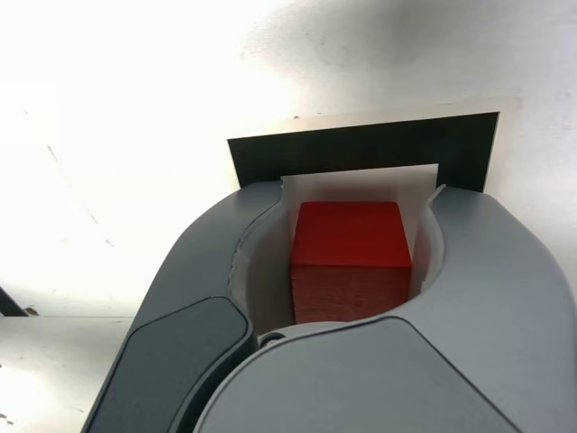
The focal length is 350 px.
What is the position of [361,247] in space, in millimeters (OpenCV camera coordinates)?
(26, 10, 121)

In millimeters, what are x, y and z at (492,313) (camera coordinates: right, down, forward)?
(37, 17, 62)

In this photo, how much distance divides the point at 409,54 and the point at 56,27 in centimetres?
11.9

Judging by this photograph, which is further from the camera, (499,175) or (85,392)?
(85,392)

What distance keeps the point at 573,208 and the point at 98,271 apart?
9.01 inches

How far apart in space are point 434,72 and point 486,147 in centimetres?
3.5

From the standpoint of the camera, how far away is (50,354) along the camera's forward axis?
0.261 metres

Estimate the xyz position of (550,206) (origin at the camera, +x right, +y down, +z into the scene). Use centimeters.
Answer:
(10.5, -0.4, 13.8)

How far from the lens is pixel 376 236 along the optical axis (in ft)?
0.409

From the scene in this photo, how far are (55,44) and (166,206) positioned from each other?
0.238 ft

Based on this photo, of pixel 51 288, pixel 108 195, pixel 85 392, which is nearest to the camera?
pixel 108 195

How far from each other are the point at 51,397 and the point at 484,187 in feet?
1.235

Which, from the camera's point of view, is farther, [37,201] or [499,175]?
[37,201]

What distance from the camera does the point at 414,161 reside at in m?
0.133

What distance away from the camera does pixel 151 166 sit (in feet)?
0.488

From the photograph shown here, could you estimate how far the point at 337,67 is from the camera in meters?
0.116

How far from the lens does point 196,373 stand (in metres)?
0.062

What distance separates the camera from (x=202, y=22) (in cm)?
11.3

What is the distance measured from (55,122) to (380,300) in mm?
144

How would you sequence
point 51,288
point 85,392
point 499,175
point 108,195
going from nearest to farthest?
point 499,175
point 108,195
point 51,288
point 85,392

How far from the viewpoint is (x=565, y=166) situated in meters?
0.128

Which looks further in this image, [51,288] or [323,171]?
[51,288]

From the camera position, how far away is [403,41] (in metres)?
0.109
